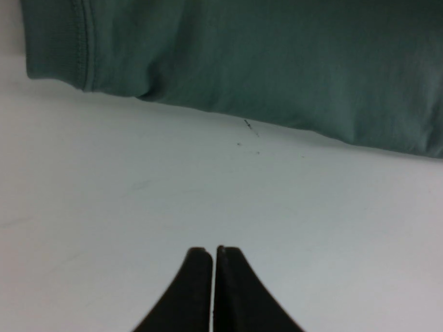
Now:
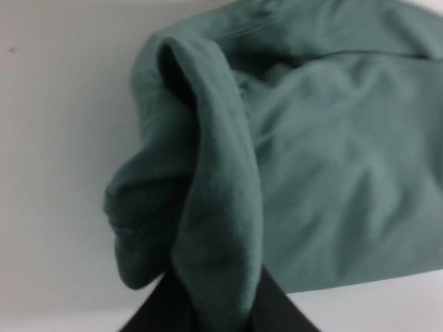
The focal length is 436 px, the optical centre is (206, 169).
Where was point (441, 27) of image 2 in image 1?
out of view
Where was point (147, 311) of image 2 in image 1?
on the gripper
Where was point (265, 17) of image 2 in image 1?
out of view
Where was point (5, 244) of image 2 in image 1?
out of view
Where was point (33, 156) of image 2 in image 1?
out of view
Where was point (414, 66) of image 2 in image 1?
out of view
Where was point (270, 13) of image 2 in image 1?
out of view
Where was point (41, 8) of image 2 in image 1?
out of view
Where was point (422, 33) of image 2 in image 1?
out of view
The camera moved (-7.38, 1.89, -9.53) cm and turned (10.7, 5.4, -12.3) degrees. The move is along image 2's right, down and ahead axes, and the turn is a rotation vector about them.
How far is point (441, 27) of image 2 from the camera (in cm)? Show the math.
Match in image 1: out of view, so can't triangulate
Estimated depth ≈ 38.1 cm
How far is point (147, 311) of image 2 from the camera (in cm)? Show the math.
Match in image 1: it moves with the camera, so can't triangulate
Estimated depth ≈ 8.2 cm
